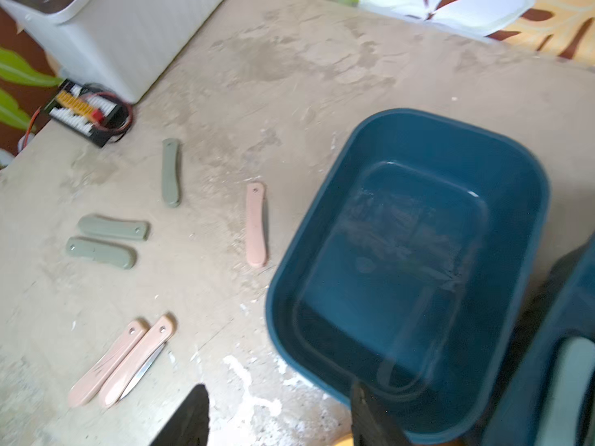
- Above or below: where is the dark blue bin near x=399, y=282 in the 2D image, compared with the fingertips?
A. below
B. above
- B.
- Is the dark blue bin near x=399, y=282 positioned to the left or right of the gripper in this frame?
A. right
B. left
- A.
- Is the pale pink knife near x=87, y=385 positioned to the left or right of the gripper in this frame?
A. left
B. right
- A.
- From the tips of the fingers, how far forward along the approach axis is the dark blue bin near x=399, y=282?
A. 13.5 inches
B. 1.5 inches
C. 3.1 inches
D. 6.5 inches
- D.
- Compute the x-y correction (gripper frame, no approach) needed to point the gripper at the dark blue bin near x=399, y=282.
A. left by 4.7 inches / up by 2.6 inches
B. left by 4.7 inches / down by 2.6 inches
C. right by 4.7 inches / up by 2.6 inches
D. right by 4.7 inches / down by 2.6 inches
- D.
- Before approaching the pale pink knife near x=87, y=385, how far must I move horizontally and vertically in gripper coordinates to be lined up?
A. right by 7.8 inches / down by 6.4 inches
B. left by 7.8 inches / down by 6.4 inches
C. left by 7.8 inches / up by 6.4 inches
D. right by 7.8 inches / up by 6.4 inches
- B.
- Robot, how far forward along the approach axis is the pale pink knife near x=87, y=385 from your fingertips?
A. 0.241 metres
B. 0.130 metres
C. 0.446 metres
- B.
